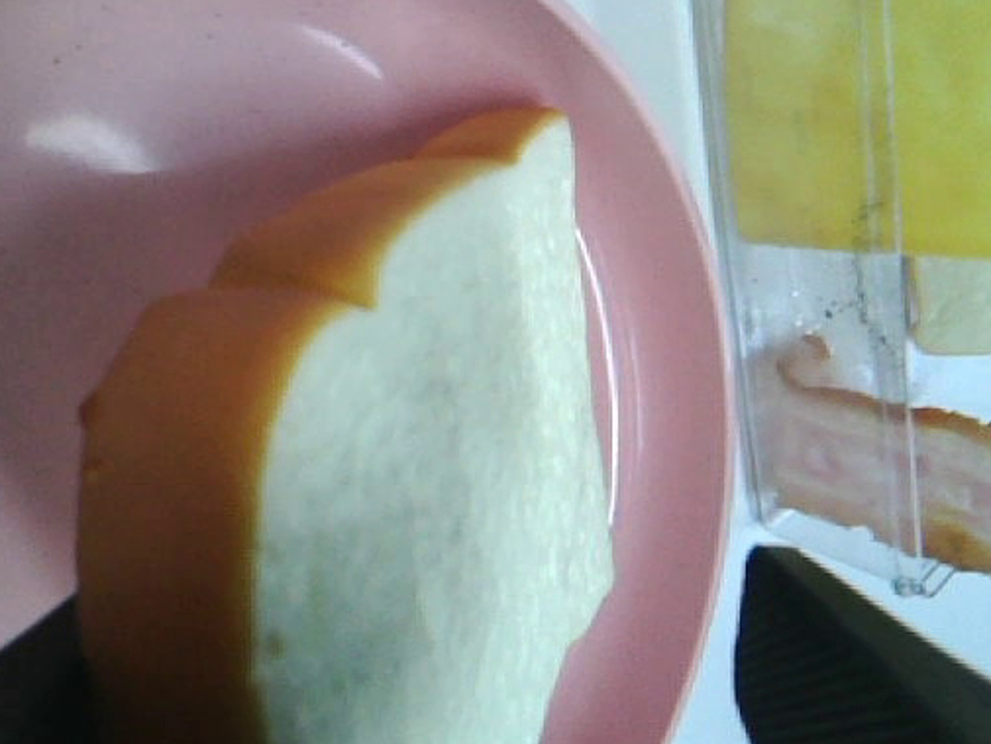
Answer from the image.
**In camera terms, does the TCP go up or down to point at the plate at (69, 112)?**
As shown by the wrist cam, the gripper reaches the plate in aim by moving up.

**gripper to the plate: go left or go right?**
To center on the plate, the arm must translate left.

**remaining gripper advance to the plate?**
Looking down the gripper's axis, the fingertips are behind the plate by 5 centimetres.

